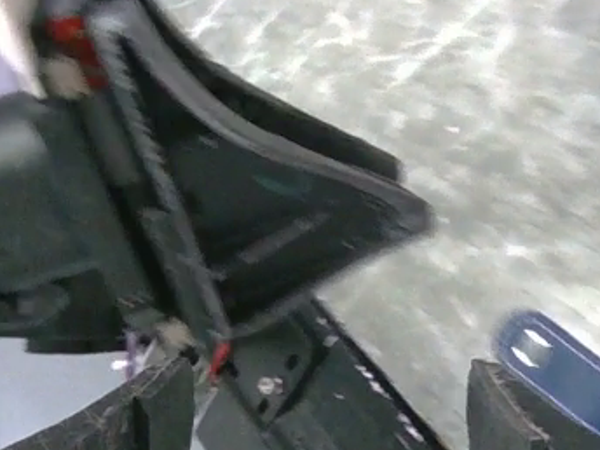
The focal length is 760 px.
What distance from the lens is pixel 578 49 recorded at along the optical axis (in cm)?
33.1

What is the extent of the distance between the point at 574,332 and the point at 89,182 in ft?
0.702

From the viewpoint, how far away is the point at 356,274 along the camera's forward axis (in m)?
0.406

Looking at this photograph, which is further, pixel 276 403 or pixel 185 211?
pixel 276 403

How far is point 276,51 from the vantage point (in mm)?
471

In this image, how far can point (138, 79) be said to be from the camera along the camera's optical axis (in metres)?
0.194

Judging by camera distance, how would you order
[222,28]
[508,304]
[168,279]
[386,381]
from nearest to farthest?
[168,279], [508,304], [386,381], [222,28]

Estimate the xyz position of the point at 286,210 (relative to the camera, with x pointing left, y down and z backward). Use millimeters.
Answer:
(4, -4, -229)

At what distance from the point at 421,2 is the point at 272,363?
0.693 feet

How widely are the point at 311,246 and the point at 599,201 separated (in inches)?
5.79

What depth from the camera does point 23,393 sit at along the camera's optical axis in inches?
25.42

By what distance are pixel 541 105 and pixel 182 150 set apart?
0.196 metres

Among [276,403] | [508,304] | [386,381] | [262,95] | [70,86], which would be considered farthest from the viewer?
[276,403]

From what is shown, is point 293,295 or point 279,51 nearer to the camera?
point 293,295

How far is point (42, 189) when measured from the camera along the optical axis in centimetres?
21.4

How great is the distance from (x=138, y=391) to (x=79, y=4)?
120 millimetres

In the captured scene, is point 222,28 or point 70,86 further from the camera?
point 222,28

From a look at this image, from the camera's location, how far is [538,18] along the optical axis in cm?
34.7

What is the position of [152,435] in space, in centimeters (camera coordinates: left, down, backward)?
(2.3, 3.2, -11.7)

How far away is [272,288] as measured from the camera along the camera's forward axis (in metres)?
0.241

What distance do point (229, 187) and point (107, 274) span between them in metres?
0.043

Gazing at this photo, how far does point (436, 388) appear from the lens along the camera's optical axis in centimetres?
36.2

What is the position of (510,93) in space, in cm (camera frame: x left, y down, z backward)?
(-9.9, -6.1, -35.3)
